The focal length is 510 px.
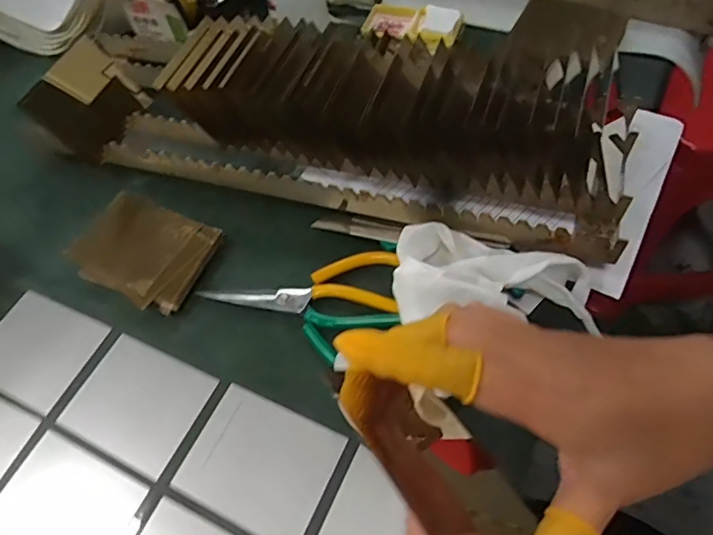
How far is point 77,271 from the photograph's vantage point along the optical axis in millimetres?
438

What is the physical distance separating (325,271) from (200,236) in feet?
0.384

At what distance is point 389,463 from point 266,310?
188 mm

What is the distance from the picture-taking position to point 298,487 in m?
0.338

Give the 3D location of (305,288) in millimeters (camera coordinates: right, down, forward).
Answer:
(-42, 17, 415)

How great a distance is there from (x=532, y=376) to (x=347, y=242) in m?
0.250

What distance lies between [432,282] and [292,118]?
17.5 centimetres

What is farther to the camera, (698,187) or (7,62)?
(698,187)

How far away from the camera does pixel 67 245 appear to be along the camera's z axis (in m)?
0.458

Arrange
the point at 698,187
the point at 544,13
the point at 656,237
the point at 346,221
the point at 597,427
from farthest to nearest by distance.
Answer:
the point at 656,237, the point at 698,187, the point at 544,13, the point at 346,221, the point at 597,427

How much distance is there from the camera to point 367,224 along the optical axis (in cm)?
44.1

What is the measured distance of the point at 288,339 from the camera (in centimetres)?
39.6

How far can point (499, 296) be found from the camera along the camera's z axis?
36.5 cm

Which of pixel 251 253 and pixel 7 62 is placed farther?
pixel 7 62

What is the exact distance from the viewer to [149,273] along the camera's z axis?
0.427 meters

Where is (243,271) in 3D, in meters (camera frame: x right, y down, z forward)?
(-0.098, 0.004, 0.437)

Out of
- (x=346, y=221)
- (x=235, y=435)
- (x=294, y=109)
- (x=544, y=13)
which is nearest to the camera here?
(x=235, y=435)

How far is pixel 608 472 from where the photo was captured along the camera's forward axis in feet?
0.668

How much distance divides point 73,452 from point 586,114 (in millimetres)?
483

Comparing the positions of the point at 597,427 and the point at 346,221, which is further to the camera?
the point at 346,221

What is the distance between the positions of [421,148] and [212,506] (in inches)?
11.85

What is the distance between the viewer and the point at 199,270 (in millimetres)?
424

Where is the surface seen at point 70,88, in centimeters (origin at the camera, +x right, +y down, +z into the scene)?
(-27.4, -17.2, 48.8)
